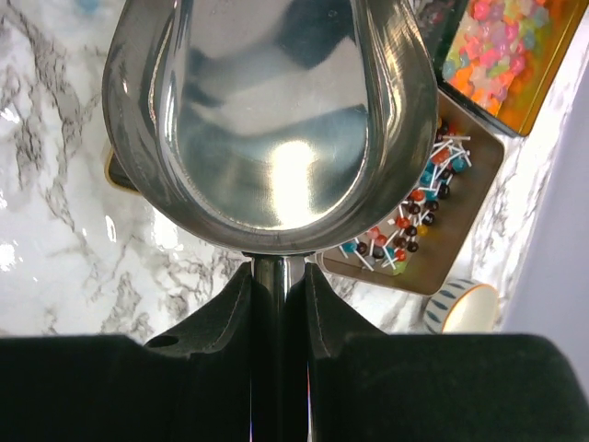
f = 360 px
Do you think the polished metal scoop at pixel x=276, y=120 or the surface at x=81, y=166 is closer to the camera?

The polished metal scoop at pixel x=276, y=120

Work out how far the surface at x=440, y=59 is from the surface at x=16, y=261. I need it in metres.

0.365 m

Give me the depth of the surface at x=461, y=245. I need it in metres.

0.398 m

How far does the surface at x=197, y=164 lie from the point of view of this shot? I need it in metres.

0.146 m

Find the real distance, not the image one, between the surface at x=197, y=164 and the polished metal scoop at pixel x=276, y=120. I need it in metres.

0.038 m

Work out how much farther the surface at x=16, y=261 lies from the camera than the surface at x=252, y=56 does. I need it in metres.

0.096 m

